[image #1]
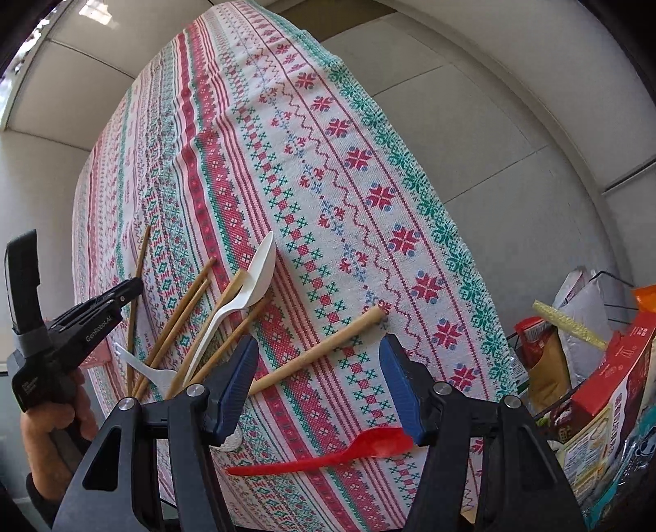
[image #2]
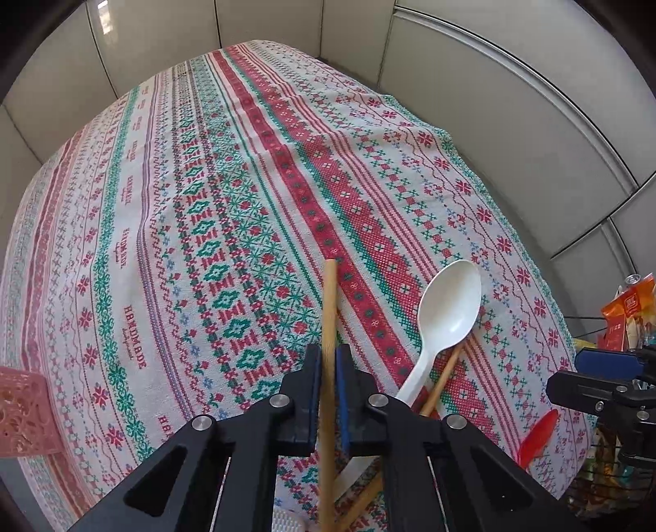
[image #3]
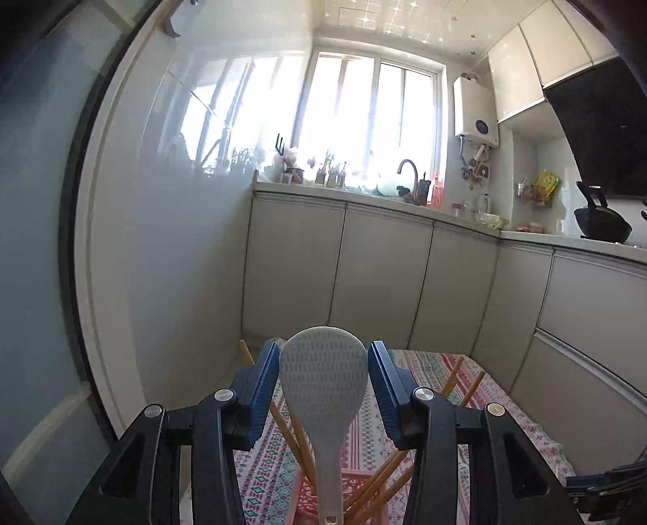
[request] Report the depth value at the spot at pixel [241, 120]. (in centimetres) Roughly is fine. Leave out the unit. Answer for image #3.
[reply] 68
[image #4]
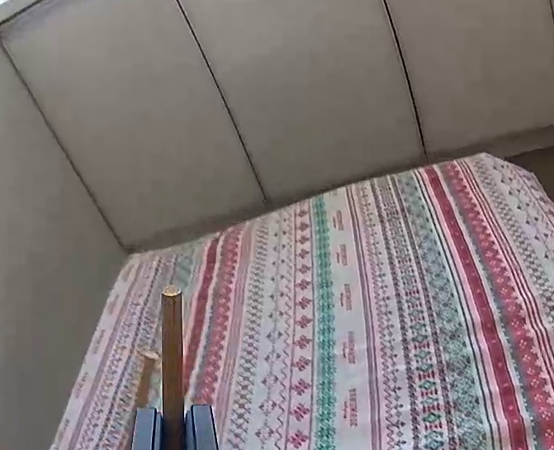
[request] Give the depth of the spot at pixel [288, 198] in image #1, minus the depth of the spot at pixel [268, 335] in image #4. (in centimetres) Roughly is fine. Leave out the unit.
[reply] -37
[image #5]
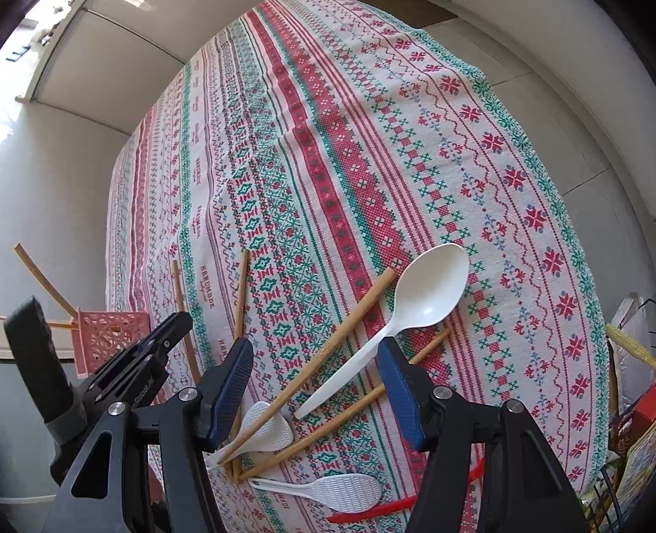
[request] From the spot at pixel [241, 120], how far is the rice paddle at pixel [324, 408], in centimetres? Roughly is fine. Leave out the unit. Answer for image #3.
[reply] 88
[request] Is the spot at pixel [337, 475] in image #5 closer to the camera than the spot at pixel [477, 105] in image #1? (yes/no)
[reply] Yes
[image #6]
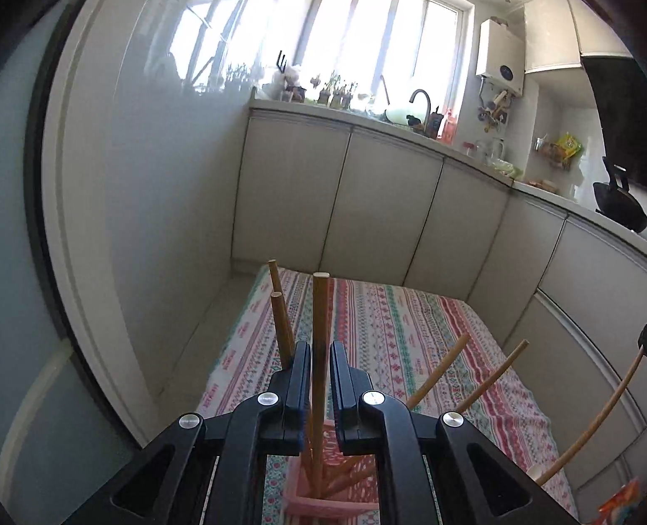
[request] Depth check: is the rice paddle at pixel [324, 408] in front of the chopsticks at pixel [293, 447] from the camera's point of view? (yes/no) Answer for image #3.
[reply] Yes
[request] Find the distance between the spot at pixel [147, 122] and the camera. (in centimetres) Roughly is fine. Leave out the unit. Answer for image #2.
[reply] 20
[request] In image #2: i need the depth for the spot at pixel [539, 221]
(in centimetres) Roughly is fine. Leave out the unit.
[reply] 43
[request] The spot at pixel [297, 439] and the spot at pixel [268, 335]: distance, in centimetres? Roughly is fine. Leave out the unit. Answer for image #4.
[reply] 14
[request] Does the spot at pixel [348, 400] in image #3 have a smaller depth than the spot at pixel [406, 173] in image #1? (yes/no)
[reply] Yes
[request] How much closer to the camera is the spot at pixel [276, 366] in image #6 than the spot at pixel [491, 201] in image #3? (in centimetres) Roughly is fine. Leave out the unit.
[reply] 107
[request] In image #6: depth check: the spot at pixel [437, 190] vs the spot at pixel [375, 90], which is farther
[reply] spot at pixel [375, 90]
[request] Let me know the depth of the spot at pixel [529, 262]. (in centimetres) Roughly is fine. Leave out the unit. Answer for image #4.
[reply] 49
